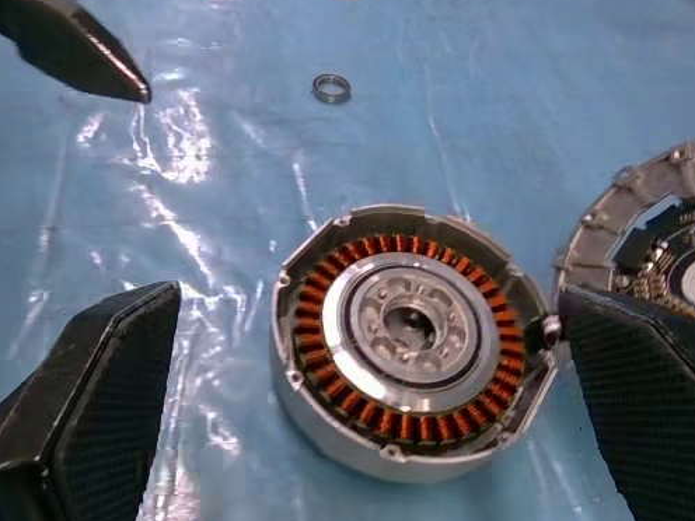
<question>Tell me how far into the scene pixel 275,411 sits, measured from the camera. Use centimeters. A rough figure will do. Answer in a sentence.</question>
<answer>The estimated depth of pixel 275,411 from the camera is 19 centimeters.</answer>
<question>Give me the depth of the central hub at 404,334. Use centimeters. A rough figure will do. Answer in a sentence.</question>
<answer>The central hub at 404,334 sits 18 centimeters from the camera.</answer>
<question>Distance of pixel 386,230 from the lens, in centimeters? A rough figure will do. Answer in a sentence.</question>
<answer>From the viewpoint of this photo, pixel 386,230 is 20 centimeters away.</answer>
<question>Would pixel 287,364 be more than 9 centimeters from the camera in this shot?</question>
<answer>yes</answer>
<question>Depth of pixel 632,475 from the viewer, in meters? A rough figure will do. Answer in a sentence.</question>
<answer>Relative to the camera, pixel 632,475 sits at a depth of 0.08 meters.</answer>
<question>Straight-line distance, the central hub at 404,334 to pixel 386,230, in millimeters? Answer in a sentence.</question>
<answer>distance from the central hub at 404,334 to pixel 386,230 is roughly 39 millimeters</answer>
